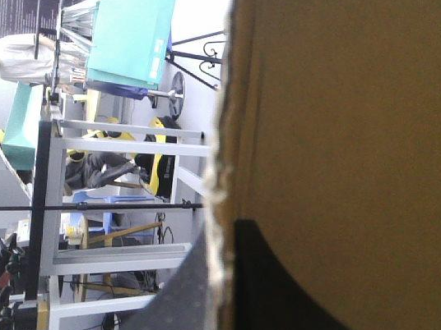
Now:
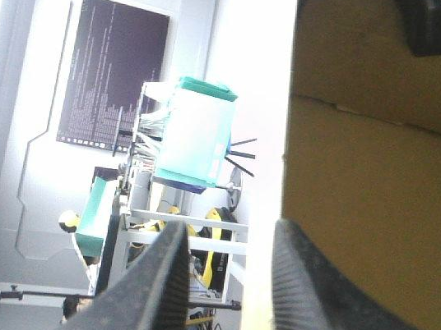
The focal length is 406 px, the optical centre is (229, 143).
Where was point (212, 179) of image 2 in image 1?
[154, 79]
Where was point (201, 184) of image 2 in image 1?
[141, 85]
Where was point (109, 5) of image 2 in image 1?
out of view
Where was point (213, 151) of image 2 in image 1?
[152, 48]
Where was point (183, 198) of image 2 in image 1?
[121, 111]
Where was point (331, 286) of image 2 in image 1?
on the gripper
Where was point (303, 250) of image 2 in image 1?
on the gripper
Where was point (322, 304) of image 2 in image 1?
on the gripper
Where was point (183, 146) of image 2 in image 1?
[118, 43]
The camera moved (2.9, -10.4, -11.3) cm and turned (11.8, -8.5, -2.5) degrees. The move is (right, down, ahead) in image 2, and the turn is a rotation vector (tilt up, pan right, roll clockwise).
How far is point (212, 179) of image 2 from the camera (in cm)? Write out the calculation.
In image 1: (154, 79)
Lens distortion: small
Without the rotation = (154, 79) rotated by (-11.8, 8.5, 2.5) degrees = (217, 162)
Disparity in y = 162 - 179 = -17 px
Pixels from centre = 162 - 143 = 19 px
Depth = (focal length * move down - pixels from centre * move ahead) / disparity = (406 * (-10.4) - 19 * (-11.3)) / (-17) = (-4222.4 - (-214.7)) / (-17) = -4007.7 / (-17) = 235.7 cm
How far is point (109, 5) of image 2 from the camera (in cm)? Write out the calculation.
In image 1: out of view, so can't triangulate
Depth ≈ 539.5 cm
